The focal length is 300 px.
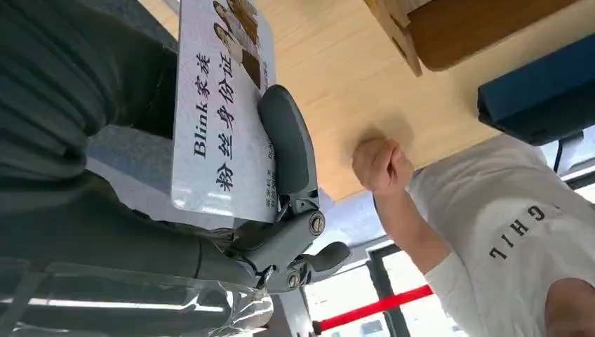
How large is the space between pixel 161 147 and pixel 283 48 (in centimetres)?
129.7

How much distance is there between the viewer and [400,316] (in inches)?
114.45

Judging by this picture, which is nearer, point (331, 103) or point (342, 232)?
point (331, 103)

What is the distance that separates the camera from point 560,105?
376 mm

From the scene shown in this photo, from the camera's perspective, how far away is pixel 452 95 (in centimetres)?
43.5

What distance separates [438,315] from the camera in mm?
2798

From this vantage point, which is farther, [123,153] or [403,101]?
[123,153]

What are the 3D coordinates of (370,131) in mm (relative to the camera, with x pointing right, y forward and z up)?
(109, 462, 59)

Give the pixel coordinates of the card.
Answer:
[222,112]

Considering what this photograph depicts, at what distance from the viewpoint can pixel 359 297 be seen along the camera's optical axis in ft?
10.594

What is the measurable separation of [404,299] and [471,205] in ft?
2.493

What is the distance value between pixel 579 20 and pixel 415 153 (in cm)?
26.7

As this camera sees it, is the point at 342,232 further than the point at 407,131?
Yes

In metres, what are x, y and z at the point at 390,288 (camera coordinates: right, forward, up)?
(0.954, 3.124, -1.222)

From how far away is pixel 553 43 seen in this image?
0.391m

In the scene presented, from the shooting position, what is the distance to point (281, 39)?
305mm

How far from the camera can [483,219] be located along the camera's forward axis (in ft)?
2.270

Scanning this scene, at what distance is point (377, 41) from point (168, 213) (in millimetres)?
1872
